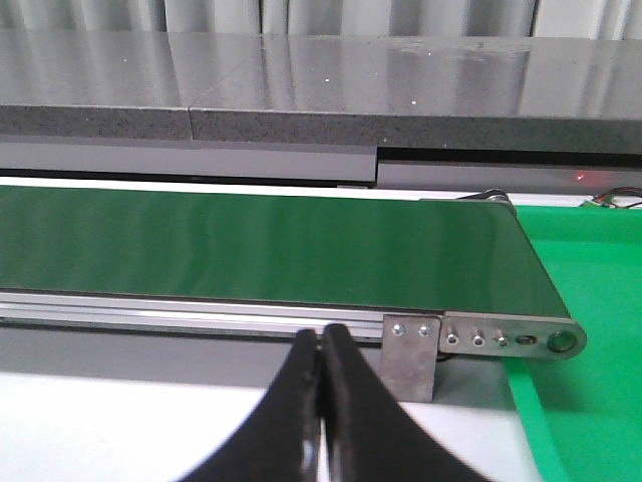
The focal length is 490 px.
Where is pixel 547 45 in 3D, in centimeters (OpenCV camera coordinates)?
(41.3, -34.3, 92.1)

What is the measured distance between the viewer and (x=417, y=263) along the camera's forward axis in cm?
33.0

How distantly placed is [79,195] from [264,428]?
1.342 ft

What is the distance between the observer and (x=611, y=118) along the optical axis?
0.52 metres

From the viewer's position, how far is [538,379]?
12.75 inches

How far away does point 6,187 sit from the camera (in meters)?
0.44

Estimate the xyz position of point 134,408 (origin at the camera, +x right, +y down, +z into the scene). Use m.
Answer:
(-0.122, 0.114, 0.317)

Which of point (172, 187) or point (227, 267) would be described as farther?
point (172, 187)

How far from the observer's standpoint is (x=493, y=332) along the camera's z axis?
28.0 cm

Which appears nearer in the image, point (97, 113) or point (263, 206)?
point (263, 206)

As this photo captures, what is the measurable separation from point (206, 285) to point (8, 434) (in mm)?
148

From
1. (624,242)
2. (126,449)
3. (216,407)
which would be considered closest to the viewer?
(126,449)

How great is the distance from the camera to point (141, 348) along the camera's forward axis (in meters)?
0.36

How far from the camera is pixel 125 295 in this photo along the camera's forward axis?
30.6 cm

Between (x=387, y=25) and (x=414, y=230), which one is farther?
(x=387, y=25)

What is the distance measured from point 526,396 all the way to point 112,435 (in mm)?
245

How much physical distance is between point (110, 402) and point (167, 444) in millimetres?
56

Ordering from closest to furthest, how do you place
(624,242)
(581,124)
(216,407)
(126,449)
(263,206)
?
1. (126,449)
2. (216,407)
3. (263,206)
4. (624,242)
5. (581,124)

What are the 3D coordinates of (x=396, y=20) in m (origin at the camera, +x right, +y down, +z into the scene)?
(0.155, -0.454, 1.070)

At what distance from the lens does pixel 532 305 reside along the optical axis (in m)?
0.29

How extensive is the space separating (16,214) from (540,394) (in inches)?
16.10

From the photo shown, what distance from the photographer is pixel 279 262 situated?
0.33 metres

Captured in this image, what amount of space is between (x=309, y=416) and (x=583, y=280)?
1.334 ft
